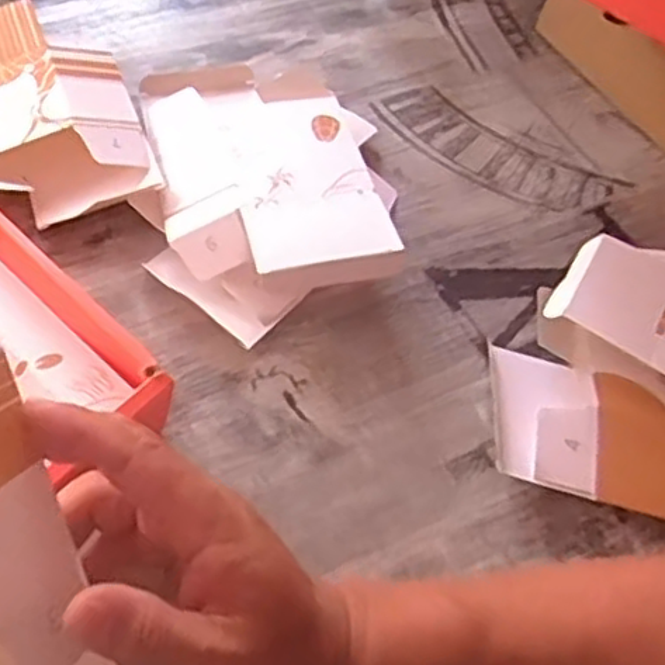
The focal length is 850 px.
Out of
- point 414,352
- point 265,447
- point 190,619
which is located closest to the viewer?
point 190,619

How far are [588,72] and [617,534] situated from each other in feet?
1.16

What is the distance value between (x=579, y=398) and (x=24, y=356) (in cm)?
29.8

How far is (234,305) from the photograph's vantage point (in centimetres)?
50.0

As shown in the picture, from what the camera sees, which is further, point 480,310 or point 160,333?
point 480,310

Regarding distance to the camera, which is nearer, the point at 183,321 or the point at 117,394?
the point at 117,394

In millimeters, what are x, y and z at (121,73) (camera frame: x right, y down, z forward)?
(-152, -187, 580)

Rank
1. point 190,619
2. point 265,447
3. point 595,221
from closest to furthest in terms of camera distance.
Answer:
point 190,619 < point 265,447 < point 595,221

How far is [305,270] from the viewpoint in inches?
19.04

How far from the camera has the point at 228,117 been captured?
545 mm

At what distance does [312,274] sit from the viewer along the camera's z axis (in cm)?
48.6

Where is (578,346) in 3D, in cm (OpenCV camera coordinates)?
(13.2, 0.4, 50.6)

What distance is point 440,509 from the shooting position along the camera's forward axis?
471mm

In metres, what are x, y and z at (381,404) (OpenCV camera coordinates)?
(0.025, 0.037, 0.494)

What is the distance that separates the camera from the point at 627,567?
40.1cm

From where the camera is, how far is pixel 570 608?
1.267 ft

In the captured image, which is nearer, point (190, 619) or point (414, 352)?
point (190, 619)

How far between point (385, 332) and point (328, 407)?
64mm

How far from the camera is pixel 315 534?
45.2 cm

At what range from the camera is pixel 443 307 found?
0.53 metres

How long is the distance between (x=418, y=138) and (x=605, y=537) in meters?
0.28

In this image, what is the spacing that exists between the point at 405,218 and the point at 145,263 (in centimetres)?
17.5

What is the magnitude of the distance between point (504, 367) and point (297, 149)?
17.6 cm
